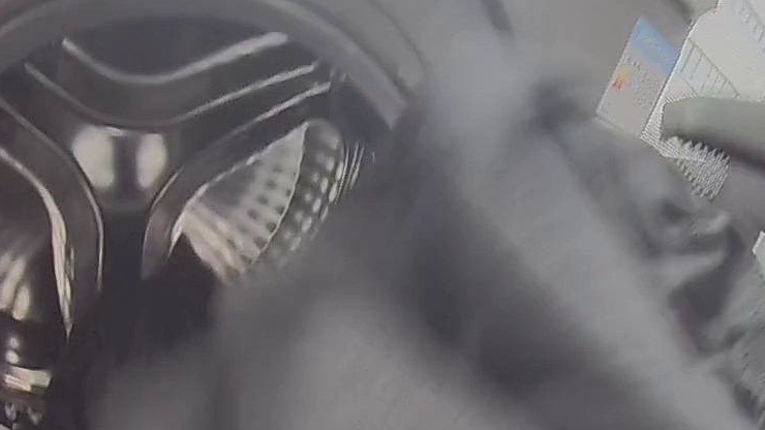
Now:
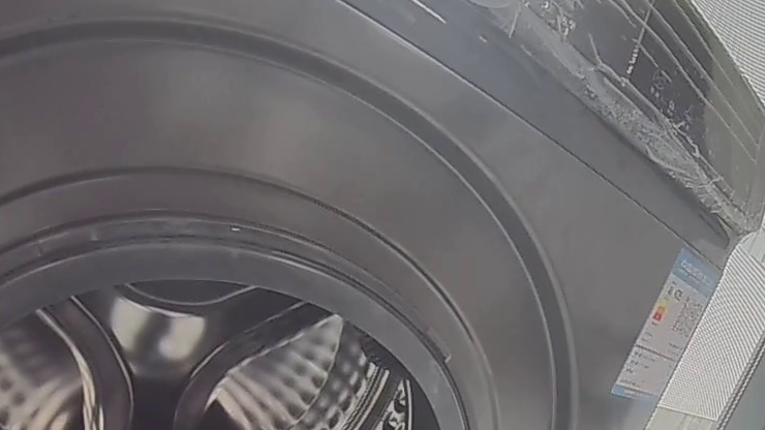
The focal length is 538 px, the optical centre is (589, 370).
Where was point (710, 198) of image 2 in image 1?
out of view
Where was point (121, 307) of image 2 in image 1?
[86, 134]
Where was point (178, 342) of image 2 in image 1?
[143, 169]
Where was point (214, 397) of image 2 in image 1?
[180, 229]
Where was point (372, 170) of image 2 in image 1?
out of view
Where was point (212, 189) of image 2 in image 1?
out of view
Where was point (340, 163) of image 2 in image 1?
out of view
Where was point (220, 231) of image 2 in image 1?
out of view
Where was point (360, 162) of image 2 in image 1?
out of view
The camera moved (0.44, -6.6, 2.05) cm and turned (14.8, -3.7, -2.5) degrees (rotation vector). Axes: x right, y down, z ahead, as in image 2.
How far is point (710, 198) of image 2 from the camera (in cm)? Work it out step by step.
Same point in image 1: out of view, so can't triangulate
Depth ≈ 34.4 cm
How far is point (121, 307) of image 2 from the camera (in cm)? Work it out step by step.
Same point in image 1: (86, 134)
Lens distortion: too large to triangulate
Depth ≈ 35.9 cm
